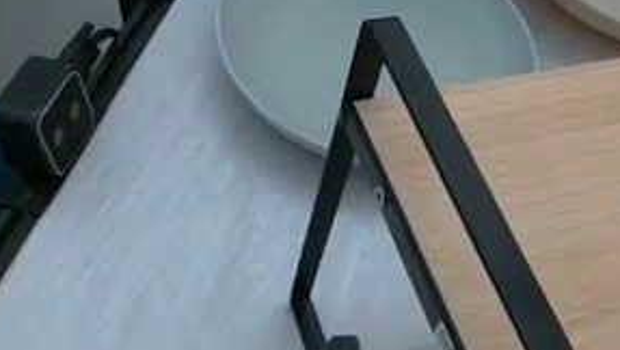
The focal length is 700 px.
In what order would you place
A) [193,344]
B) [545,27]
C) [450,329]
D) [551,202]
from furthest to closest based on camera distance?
1. [545,27]
2. [193,344]
3. [551,202]
4. [450,329]

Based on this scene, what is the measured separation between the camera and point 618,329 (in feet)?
0.610

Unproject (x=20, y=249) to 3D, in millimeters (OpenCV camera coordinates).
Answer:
(-142, 37, 342)

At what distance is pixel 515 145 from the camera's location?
222 mm

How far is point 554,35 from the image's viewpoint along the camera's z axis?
48.5 cm

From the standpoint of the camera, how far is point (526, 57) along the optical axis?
44.1cm

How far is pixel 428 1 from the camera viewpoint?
0.480 m

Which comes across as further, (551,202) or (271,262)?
(271,262)

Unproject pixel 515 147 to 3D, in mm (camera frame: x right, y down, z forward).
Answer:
(65, -8, 221)

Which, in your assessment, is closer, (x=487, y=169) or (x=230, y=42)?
(x=487, y=169)

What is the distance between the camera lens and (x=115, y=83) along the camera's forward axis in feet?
1.348

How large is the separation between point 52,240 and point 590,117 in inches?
9.99

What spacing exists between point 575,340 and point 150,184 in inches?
9.78

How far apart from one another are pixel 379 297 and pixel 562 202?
0.155 metres

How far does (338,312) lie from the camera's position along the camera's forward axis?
0.342 m

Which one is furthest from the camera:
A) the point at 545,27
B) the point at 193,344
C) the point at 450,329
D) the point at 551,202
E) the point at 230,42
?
the point at 545,27

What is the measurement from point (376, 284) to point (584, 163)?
0.507 feet

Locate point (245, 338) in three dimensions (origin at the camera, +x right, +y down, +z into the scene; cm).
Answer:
(-3.1, 7.8, 32.8)

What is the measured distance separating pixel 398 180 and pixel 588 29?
1.135ft

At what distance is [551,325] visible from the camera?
0.149 meters

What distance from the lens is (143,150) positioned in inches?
15.18

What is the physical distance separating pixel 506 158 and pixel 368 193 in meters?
0.171
